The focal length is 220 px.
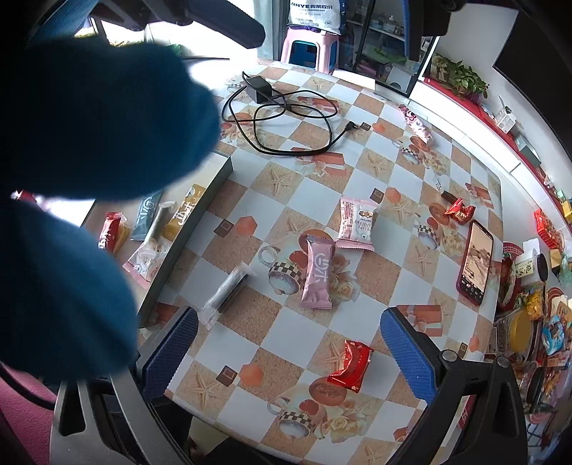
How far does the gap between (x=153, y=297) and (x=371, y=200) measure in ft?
1.039

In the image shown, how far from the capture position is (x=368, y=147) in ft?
1.089

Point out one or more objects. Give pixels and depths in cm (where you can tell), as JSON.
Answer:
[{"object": "clear-wrapped stick", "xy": [227, 292]}, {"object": "long pink snack bar", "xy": [317, 274], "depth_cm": 25.3}, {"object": "grey tray", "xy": [200, 218], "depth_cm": 27.1}, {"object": "red wrapped snack", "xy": [350, 365], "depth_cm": 20.6}]

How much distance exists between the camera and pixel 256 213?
0.278 meters

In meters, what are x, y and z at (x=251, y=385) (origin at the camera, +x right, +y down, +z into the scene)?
(-0.042, 0.157, 0.208)

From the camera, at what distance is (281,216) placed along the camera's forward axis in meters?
0.278

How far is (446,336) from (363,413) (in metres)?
0.157

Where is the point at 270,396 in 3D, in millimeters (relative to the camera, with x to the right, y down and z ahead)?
(-21, 170, 205)

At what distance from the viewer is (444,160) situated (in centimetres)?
34.0

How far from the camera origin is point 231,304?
23.8 cm

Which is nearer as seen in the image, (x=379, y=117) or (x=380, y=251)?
(x=380, y=251)

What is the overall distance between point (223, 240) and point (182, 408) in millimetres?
219

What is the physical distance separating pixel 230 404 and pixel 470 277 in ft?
1.267

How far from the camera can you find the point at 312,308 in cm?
24.2

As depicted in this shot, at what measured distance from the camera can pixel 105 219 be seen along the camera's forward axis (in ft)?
0.838

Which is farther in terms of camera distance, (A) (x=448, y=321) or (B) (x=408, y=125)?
(B) (x=408, y=125)

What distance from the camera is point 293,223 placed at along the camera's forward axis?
27.6 centimetres

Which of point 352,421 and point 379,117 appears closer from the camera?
point 352,421
